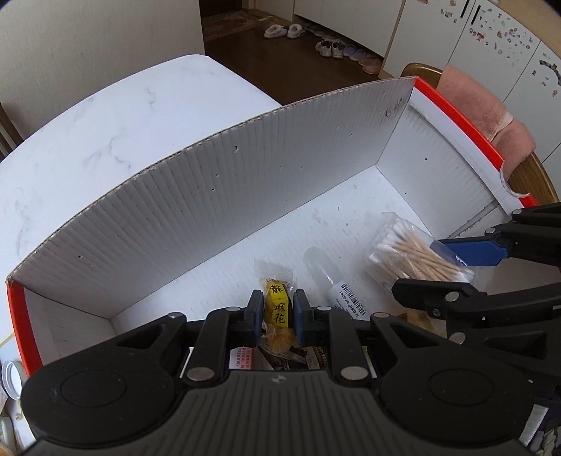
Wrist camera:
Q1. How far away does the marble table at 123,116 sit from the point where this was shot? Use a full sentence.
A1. The marble table at 123,116 has a depth from the camera of 25.8 cm.

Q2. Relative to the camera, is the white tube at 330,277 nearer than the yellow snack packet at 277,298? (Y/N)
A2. N.

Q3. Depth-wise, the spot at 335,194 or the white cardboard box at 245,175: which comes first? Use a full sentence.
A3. Of the spot at 335,194 and the white cardboard box at 245,175, the lower depth value goes to the white cardboard box at 245,175.

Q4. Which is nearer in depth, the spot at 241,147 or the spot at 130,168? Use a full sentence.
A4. Of the spot at 241,147 and the spot at 130,168, nearest the camera position is the spot at 241,147.

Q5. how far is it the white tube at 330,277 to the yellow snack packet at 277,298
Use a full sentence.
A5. Taking depth into account, the white tube at 330,277 and the yellow snack packet at 277,298 are 5.6 cm apart.

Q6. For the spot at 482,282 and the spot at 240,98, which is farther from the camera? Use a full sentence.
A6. Given the spot at 482,282 and the spot at 240,98, the farther one from the lens is the spot at 240,98.

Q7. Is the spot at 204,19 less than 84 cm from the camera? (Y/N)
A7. N.

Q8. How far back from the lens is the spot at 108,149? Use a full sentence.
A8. The estimated depth of the spot at 108,149 from the camera is 23.6 cm.

